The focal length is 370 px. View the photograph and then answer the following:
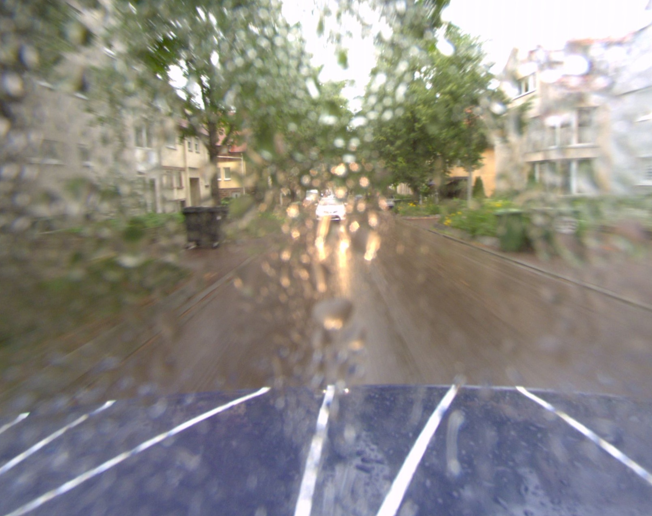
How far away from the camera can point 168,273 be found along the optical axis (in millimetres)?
6877

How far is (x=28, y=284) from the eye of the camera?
3.96 meters

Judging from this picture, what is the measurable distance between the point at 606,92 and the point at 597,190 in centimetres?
519

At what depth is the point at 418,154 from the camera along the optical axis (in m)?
23.3

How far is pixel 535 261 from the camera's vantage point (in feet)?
28.4

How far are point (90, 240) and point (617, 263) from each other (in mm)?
14500

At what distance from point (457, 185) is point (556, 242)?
89.7 feet

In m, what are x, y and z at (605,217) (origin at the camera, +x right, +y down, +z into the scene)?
(8.97, -1.34, 11.64)

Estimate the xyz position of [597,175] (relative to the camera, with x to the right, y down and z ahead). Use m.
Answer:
(14.88, -4.58, 19.52)

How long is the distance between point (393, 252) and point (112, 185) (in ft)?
36.8

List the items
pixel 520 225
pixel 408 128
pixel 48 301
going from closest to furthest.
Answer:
pixel 48 301, pixel 520 225, pixel 408 128

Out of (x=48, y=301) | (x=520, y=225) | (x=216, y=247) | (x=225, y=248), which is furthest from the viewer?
(x=225, y=248)

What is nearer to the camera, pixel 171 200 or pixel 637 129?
pixel 637 129

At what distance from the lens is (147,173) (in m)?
19.2

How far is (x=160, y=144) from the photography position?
20.1 m

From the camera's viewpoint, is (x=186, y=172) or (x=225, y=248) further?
(x=186, y=172)

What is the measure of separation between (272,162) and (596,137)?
1823 centimetres

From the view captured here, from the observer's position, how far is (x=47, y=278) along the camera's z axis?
189 inches

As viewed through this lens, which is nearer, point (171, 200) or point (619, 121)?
point (619, 121)

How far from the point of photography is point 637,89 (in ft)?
45.9

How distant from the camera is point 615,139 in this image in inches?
614

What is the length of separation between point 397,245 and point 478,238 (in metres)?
2.55

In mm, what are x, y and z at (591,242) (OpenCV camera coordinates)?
(6595, -420, 9096)
